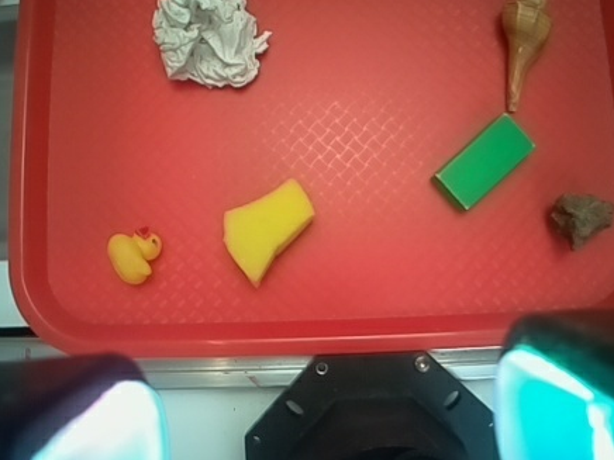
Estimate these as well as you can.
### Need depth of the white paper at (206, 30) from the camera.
About 288 millimetres.

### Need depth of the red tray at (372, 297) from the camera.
About 287 millimetres.

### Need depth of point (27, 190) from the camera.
About 292 millimetres.

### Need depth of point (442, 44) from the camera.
About 297 millimetres.

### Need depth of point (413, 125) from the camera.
About 294 millimetres.

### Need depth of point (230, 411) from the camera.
About 295 millimetres.

